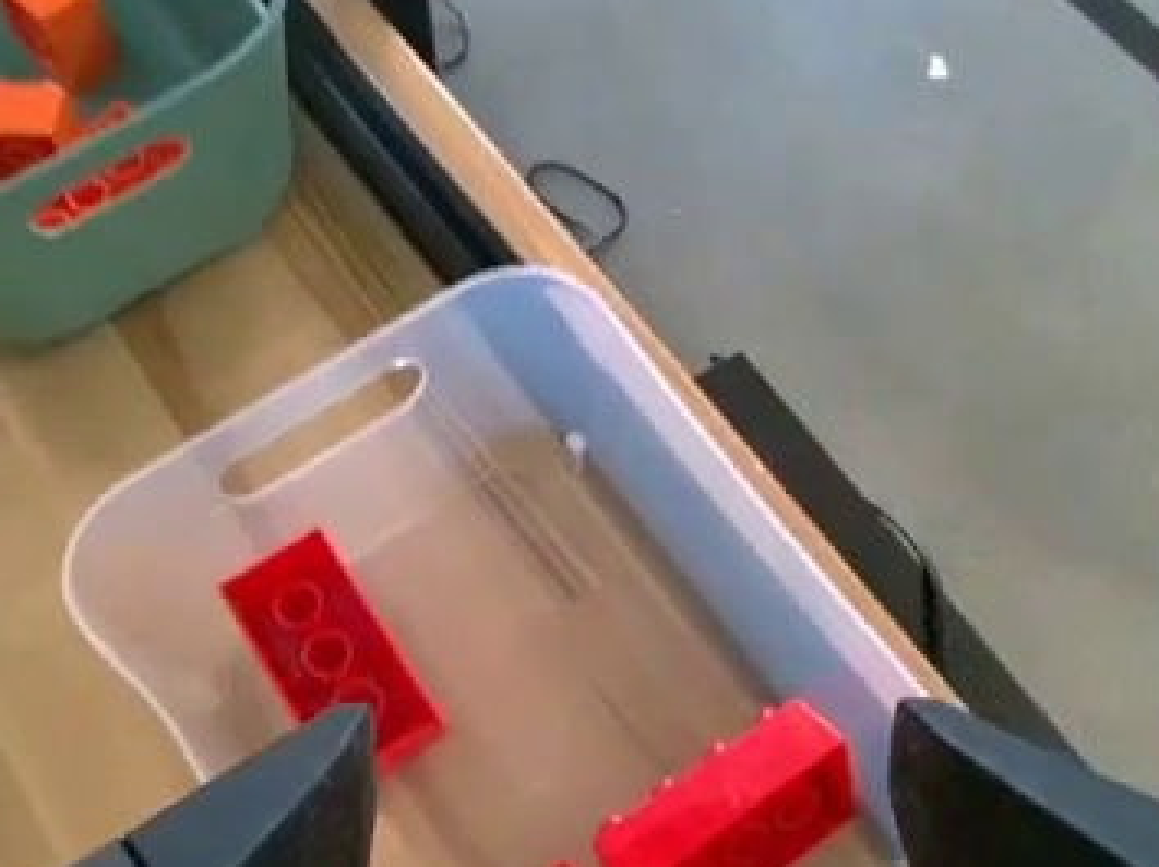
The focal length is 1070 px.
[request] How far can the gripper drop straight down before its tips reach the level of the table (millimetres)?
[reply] I'd estimate 181 millimeters.
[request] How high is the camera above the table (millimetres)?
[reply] It's 290 millimeters up.
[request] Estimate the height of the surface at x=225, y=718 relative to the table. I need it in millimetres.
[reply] It's 0 millimeters up.
